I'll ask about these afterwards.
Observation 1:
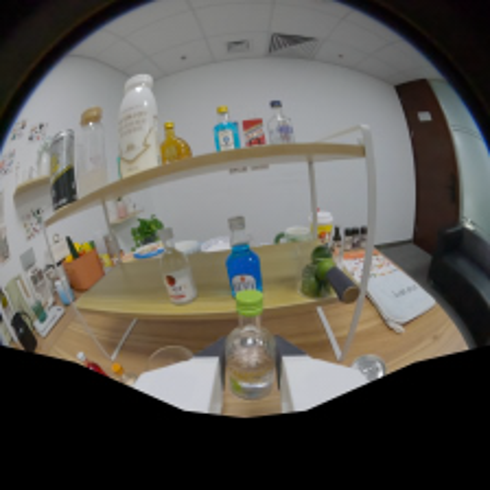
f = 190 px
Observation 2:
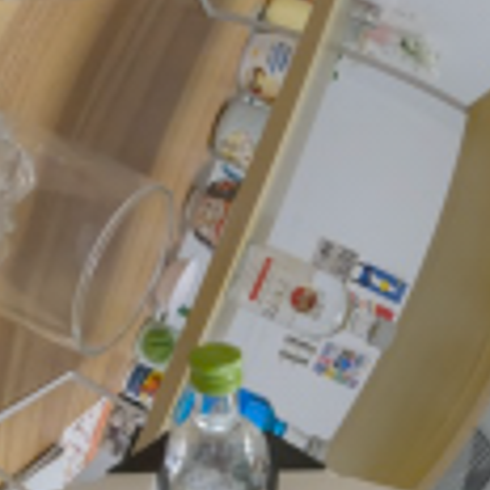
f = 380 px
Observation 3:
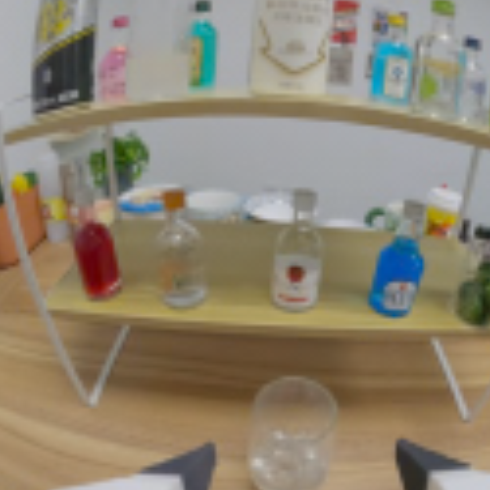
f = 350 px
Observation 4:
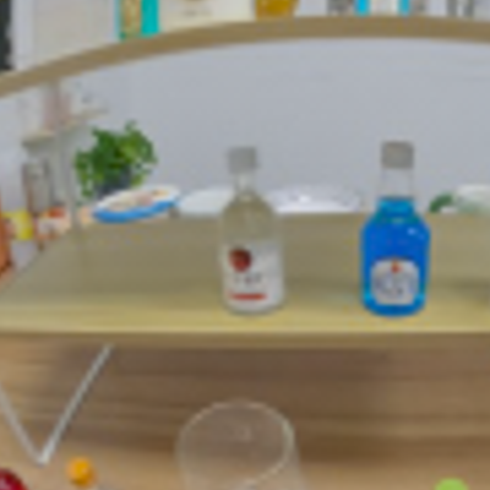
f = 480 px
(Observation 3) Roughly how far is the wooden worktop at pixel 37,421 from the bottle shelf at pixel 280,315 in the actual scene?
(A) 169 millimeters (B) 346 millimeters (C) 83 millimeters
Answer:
B
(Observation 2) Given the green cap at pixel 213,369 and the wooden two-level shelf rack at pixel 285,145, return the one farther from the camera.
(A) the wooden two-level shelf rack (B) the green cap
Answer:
A
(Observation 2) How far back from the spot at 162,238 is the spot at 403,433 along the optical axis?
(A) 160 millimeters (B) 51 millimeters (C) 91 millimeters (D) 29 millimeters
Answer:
C
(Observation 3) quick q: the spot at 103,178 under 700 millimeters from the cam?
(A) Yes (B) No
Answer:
B
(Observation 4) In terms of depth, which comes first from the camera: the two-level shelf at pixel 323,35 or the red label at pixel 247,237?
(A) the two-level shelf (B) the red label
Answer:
A
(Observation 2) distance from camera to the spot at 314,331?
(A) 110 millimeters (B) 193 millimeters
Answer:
B
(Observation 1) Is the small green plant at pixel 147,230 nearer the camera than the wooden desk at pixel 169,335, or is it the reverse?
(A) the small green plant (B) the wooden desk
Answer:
B
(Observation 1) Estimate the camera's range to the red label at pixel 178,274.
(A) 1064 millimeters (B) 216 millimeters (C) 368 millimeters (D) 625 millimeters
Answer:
B
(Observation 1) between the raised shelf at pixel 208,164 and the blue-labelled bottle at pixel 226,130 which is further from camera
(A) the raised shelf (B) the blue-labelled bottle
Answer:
B
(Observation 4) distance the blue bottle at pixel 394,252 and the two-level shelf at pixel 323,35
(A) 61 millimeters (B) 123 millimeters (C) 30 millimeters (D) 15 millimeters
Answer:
B
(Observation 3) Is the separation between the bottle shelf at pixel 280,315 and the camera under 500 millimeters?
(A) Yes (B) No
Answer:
A
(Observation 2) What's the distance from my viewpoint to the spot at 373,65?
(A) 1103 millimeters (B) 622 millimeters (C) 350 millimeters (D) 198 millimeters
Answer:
C
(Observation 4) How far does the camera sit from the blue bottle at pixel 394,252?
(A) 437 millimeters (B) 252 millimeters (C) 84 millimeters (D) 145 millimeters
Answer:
B
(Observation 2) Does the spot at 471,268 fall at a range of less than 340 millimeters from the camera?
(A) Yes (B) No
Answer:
A
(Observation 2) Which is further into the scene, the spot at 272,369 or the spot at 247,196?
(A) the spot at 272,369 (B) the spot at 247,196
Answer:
A
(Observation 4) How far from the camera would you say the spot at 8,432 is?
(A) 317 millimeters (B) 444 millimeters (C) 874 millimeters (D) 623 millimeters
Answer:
B
